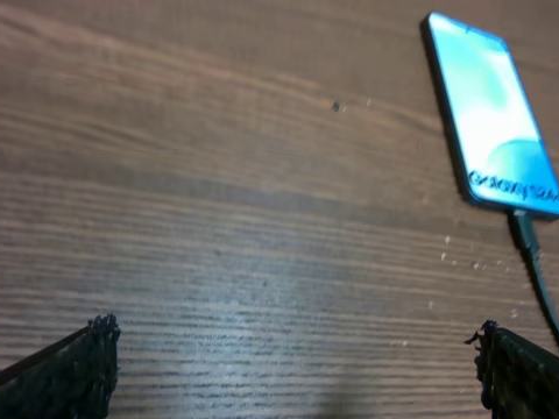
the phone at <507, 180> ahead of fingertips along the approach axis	134 millimeters
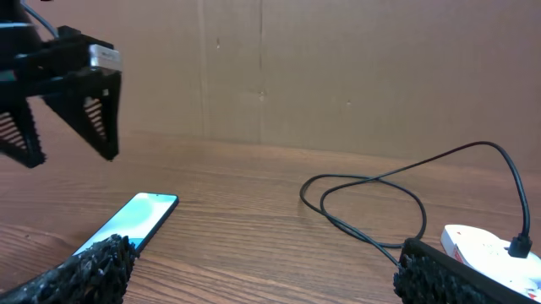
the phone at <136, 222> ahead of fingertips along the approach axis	234 millimeters
